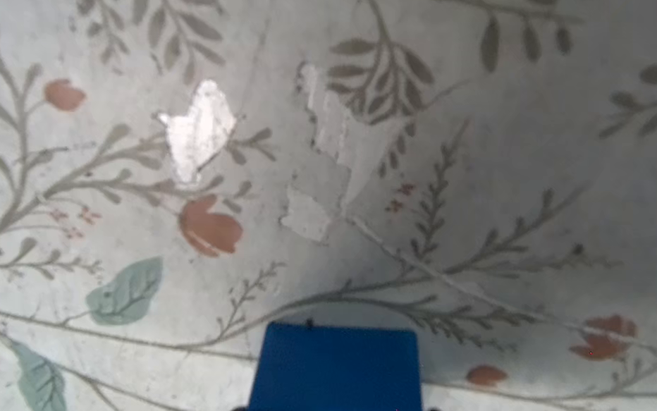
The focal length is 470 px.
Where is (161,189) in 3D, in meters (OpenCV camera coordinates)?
(-0.031, -0.003, 0.088)

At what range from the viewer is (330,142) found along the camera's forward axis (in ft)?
0.263

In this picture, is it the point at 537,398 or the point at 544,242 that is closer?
the point at 544,242

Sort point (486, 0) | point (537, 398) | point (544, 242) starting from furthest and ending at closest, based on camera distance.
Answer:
point (537, 398)
point (544, 242)
point (486, 0)

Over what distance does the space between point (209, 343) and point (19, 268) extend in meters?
0.041

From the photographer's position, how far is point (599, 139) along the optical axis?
76mm

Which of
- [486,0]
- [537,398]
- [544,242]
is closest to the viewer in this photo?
[486,0]

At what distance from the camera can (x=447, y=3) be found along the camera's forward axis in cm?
6.7

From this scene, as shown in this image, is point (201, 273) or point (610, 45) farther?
point (201, 273)

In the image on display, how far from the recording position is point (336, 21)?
0.070 meters

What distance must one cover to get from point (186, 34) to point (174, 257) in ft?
0.139

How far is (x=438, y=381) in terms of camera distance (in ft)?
0.355

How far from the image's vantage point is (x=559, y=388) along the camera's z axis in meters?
0.106

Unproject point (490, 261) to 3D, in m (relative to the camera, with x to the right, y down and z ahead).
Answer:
(0.031, 0.010, 0.090)

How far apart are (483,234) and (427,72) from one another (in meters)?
0.031

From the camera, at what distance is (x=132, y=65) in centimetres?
7.6

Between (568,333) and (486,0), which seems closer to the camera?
(486,0)

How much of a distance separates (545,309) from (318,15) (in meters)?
0.069

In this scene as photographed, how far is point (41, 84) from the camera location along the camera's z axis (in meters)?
0.079

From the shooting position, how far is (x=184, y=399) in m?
0.119

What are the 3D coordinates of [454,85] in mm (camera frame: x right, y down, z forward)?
(20, -18, 73)
